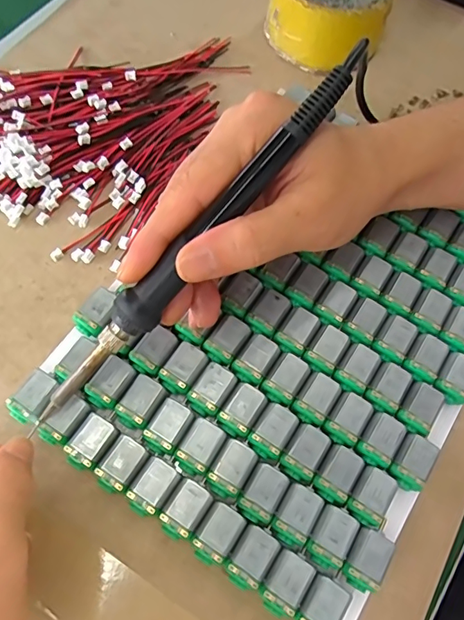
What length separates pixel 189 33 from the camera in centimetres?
37.0

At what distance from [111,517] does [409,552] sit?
0.497ft

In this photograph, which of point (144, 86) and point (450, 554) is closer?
point (450, 554)

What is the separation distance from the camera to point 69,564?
23.2 centimetres

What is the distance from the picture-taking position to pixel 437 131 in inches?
9.66

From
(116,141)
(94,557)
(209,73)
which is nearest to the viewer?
(94,557)

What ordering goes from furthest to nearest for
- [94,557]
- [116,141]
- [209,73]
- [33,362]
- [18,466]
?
[209,73] → [116,141] → [33,362] → [94,557] → [18,466]

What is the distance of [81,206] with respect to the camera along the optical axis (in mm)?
301

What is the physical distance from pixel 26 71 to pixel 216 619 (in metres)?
0.366

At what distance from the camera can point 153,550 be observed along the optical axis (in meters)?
0.235

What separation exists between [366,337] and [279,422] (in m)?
0.069

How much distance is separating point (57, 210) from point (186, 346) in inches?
4.96

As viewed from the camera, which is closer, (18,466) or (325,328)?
(18,466)

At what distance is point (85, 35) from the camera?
0.364 m

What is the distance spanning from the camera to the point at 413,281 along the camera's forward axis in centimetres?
28.4

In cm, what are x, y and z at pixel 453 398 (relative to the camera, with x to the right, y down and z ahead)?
(12.1, 4.8, 26.0)

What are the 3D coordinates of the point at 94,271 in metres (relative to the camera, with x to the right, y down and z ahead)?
(-0.084, -0.024, 0.291)

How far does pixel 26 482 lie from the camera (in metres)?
0.194

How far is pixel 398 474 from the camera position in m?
0.243

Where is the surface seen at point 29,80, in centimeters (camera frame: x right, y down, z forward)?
(-14.2, -16.0, 33.4)

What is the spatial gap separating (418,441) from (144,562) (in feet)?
0.496

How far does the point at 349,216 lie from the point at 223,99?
0.176m

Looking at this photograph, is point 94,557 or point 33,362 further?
point 33,362
